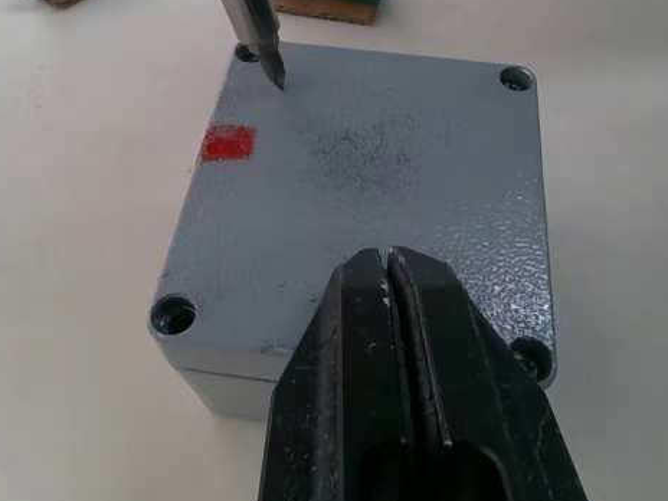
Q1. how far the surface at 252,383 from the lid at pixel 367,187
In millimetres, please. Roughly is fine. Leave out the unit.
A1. 42

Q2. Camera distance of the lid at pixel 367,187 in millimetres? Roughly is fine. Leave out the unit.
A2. 108

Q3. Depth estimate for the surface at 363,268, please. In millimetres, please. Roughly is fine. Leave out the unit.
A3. 93

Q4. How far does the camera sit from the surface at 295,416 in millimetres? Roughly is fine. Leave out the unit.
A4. 61

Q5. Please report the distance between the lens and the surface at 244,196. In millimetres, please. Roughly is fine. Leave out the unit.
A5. 106

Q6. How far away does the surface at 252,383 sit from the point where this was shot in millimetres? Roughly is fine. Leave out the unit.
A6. 105

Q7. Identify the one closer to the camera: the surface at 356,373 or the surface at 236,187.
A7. surface at 356,373

